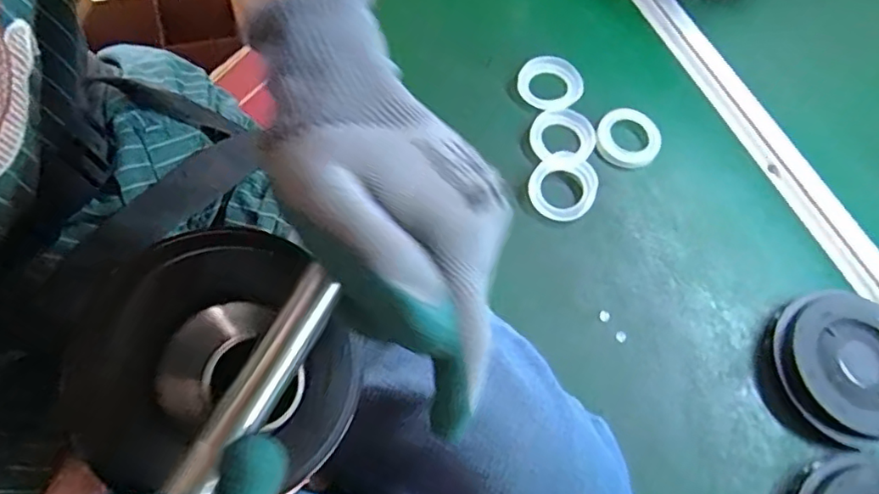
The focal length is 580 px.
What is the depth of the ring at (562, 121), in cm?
53.4
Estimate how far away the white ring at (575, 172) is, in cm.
51.2
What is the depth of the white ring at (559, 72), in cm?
55.2
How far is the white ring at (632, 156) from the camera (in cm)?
54.1
